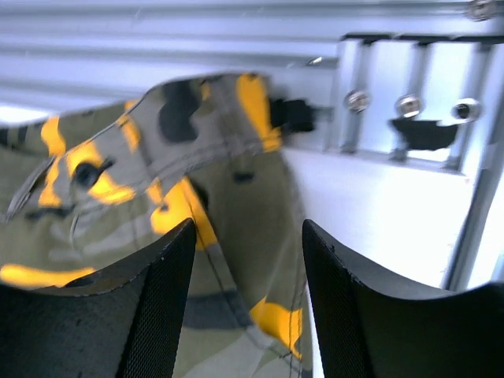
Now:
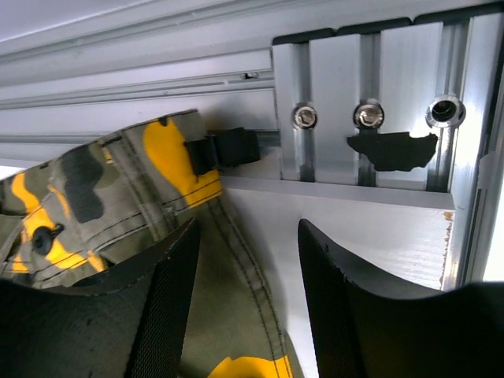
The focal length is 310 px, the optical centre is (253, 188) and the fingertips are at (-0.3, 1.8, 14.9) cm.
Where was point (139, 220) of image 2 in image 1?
[226, 149]
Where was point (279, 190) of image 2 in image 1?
[324, 156]
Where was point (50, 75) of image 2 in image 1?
[101, 34]
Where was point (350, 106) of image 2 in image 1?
[395, 97]
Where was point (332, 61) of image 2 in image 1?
[387, 61]
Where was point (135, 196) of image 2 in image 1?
[226, 129]
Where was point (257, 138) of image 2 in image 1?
[316, 112]
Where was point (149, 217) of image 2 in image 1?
[234, 149]
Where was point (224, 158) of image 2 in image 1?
[292, 119]
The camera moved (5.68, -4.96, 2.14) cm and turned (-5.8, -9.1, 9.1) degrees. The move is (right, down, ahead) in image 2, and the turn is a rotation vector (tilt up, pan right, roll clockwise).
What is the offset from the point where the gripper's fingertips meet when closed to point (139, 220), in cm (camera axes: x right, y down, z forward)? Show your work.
Same point in image 1: (226, 149)
Lens distortion: small
With the camera's turn undone = (226, 149) rotated by (5.8, 9.1, -9.1) degrees = (267, 118)
Disparity in x = 267 - 139 = 128 px
Pixels from centre = 267 - 253 = 14 px
Depth = (focal length * move right - pixels from centre * move ahead) / disparity = (310 * 5.68 - 14 * 2.14) / 128 = (1760.8 - 29.96) / 128 = 1730.84 / 128 = 13.5 cm
Right of the camera = (x - centre x) * depth / focal length = (139 - 253) * 13.5 / 310 = -5.0 cm
Down from the camera = (y - centre y) * depth / focal length = (220 - 188) * 13.5 / 310 = 1.4 cm
Offset = (right, down, depth) - fingertips = (-5.0, 1.4, 13.5) - (-0.3, 1.8, 14.9) = (-4.7, -0.4, -1.4) cm
Between the fingers? maybe
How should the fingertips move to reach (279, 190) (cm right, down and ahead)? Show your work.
Same point in image 1: (324, 156)
Lens distortion: small
With the camera's turn undone = (324, 156) rotated by (5.8, 9.1, -9.1) degrees = (371, 106)
Disparity in x = 371 - 279 = 92 px
Pixels from centre = 371 - 253 = 118 px
Depth = (focal length * move right - pixels from centre * move ahead) / disparity = (310 * 5.68 - 118 * 2.14) / 92 = (1760.8 - 252.52) / 92 = 1508.28 / 92 = 16.4 cm
Right of the camera = (x - centre x) * depth / focal length = (279 - 253) * 16.4 / 310 = 1.4 cm
Down from the camera = (y - centre y) * depth / focal length = (190 - 188) * 16.4 / 310 = 0.1 cm
Offset = (right, down, depth) - fingertips = (1.4, 0.1, 16.4) - (-0.3, 1.8, 14.9) = (1.7, -1.7, 1.5) cm
Between the fingers? no
